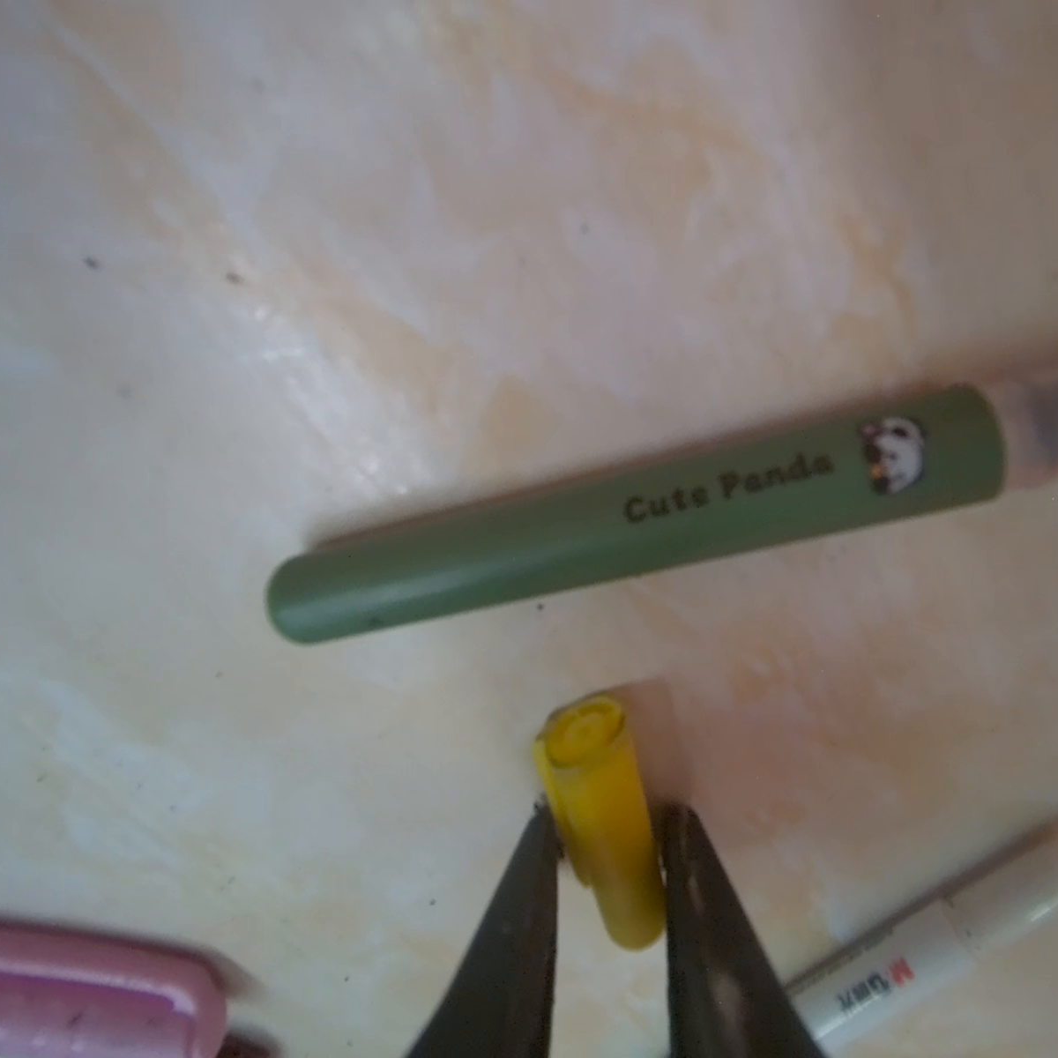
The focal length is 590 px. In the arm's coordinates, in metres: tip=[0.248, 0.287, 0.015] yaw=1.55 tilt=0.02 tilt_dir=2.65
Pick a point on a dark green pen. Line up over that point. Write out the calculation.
Dark green pen: at (635, 522)
Spot straight below the gripper: (602, 840)
Error right in the picture ≈ 0.004 m
Error up in the picture ≈ 0.058 m
Picture right, in the arm's axes = (cos(yaw), sin(yaw)) = (cos(1.55), sin(1.55)) = (0.021, 1.000)
Picture up, in the arm's axes = (-sin(yaw), cos(yaw)) = (-1.000, 0.021)
Move = error right × picture right + error up × picture up = 0.004 × (0.021, 1.000) + 0.058 × (-1.000, 0.021) = (-0.058, 0.005) m
New position = tip + move = (0.248, 0.287) + (-0.058, 0.005) = (0.190, 0.292) m
Distance to move = √((-0.058)² + 0.005²) = 0.058 m
Lined up before moving (within 0.02 m)? 0.058 ≥ 0.02, so no
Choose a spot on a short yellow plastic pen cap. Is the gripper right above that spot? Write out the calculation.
Short yellow plastic pen cap: at (593, 759)
Spot straight below the gripper: (602, 840)
Error right in the picture ≈ -0.002 m
Error up in the picture ≈ 0.025 m
Picture right, in the arm's axes = (cos(yaw), sin(yaw)) = (cos(1.55), sin(1.55)) = (0.021, 1.000)
Picture up, in the arm's axes = (-sin(yaw), cos(yaw)) = (-1.000, 0.021)
Move = error right × picture right + error up × picture up = -0.002 × (0.021, 1.000) + 0.025 × (-1.000, 0.021) = (-0.025, -0.001) m
New position = tip + move = (0.248, 0.287) + (-0.025, -0.001) = (0.223, 0.286) m
Distance to move = √((-0.025)² + (-0.001)²) = 0.025 m
Lined up (within 0.02 m)? 0.025 ≥ 0.02, so no
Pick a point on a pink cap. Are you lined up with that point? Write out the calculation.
Pink cap: at (27, 986)
Spot straight below the gripper: (602, 840)
Error right in the picture ≈ -0.100 m
Error up in the picture ≈ -0.028 m
Picture right, in the arm's axes = (cos(yaw), sin(yaw)) = (cos(1.55), sin(1.55)) = (0.021, 1.000)
Picture up, in the arm's axes = (-sin(yaw), cos(yaw)) = (-1.000, 0.021)
Move = error right × picture right + error up × picture up = -0.100 × (0.021, 1.000) + (-0.028) × (-1.000, 0.021) = (0.026, -0.101) m
New position = tip + move = (0.248, 0.287) + (0.026, -0.101) = (0.274, 0.186) m
Distance to move = √(0.026² + (-0.101)²) = 0.104 m
Lined up (within 0.02 m)? 0.104 ≥ 0.02, so no
